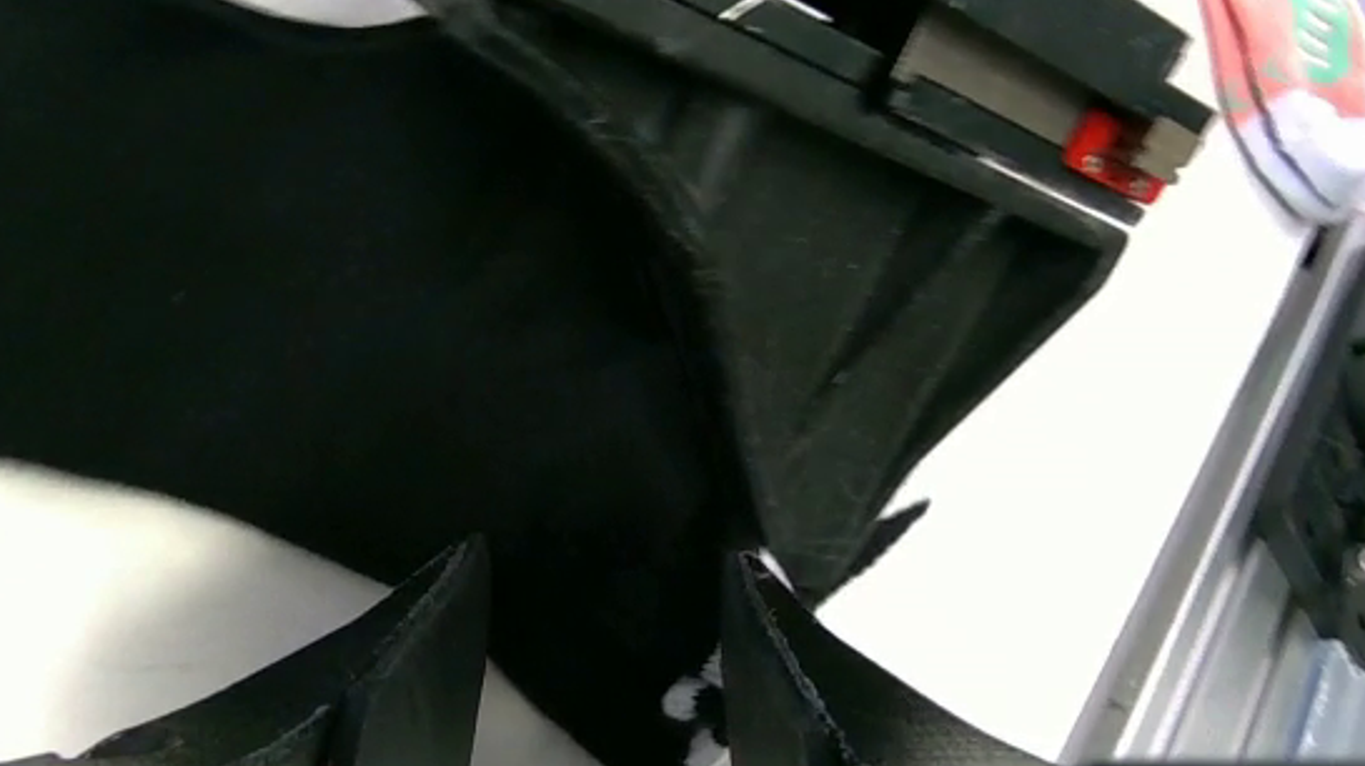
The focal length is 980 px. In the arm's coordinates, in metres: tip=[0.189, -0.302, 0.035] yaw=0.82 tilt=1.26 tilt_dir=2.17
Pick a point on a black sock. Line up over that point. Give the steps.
Black sock: pixel (149, 274)
Spot straight below the gripper: (537, 590)
Error right in the image ≈ -0.067 m
Error up in the image ≈ 0.039 m
Image right, in the arm's axes = (cos(yaw), sin(yaw)) = (cos(0.82), sin(0.82)) = (0.682, 0.731)
Image up, in the arm's axes = (-sin(yaw), cos(yaw)) = (-0.731, 0.682)
Move = error right × image right + error up × image up = -0.067 × (0.682, 0.731) + 0.039 × (-0.731, 0.682) = (-0.074, -0.022) m
Goal = tip + move = (0.189, -0.302) + (-0.074, -0.022) = (0.115, -0.324) m
Distance to move = √((-0.074)² + (-0.022)²) = 0.077 m
Lined up to begin with (within 0.02 m)? 0.077 ≥ 0.02, so no
